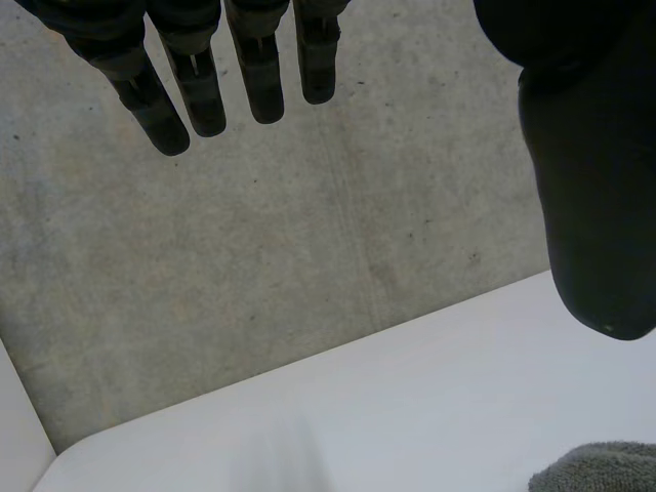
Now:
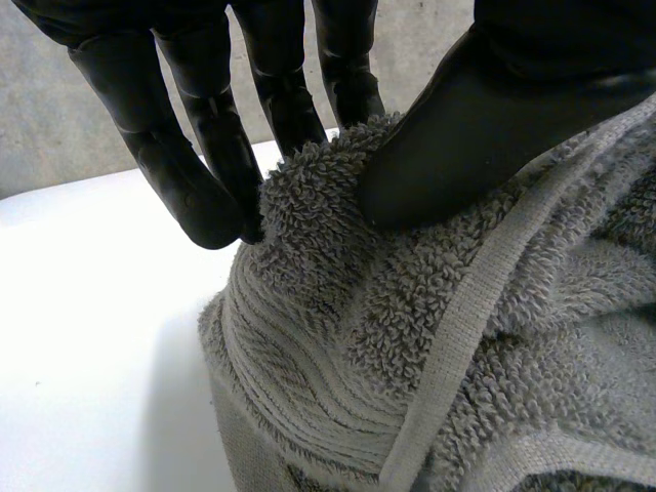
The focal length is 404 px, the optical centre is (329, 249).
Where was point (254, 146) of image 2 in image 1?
[284, 368]
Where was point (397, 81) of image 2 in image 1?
[401, 294]
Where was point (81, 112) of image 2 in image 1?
[138, 362]
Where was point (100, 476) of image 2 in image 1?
out of view
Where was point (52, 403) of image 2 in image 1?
out of view
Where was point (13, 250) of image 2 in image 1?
out of view
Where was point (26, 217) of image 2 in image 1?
[91, 478]
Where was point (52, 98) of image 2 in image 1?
[116, 356]
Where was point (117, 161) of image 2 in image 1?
[166, 397]
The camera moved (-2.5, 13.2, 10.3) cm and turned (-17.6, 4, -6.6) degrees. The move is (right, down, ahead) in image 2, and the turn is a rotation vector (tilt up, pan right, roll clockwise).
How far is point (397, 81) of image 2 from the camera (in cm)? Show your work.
Match in image 1: (401, 294)
Lens distortion: small
Without the rotation = (401, 294) rotated by (17.6, -4, 6.6) degrees = (374, 176)
Shift in y = 176 - 81 = 95 px
Pixels from centre = 176 - 249 = -73 px
Depth = (focal length × move down - pixels from centre × move ahead) / shift = (404 × 13.2 - (-73) × 10.3) / 95 = (5332.8 - (-751.9)) / 95 = 6084.7 / 95 = 64.0 cm
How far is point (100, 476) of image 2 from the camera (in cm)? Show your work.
Match in image 1: out of view, so can't triangulate
Depth by eye ≈ 16.0 cm
